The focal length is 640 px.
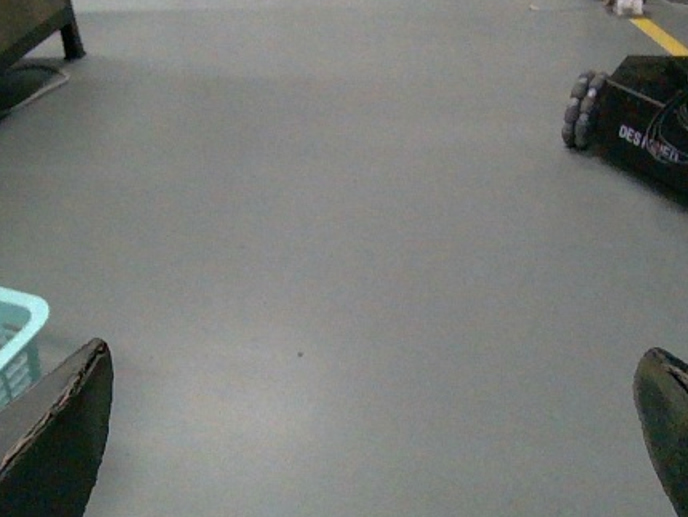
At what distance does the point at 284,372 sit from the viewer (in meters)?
0.83

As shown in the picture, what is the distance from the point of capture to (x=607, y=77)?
3.805ft

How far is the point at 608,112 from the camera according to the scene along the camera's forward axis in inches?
45.75

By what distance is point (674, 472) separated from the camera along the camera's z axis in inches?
3.64

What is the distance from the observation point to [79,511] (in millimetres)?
89

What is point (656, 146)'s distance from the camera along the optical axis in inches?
43.08

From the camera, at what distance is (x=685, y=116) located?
1.05 m

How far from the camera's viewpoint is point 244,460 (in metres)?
0.73

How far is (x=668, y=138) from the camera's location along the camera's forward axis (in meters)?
1.08
